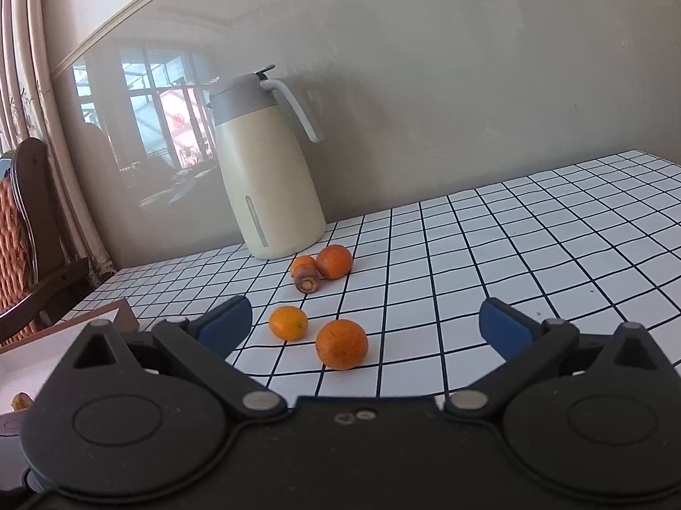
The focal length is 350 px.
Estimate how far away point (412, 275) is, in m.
0.368
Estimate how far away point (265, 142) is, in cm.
47.5
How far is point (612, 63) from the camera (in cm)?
48.5
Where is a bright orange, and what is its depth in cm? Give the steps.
Pixel: (334, 261)
Endpoints: (318, 269), (350, 253)
Size in pixels = sqrt((350 - 318)^2 + (269 - 253)^2) = 36 px
Physical size: about 4.2 cm
Depth = focal length * physical size / size in pixels = 350 * 4.2 / 36 = 40.8 cm
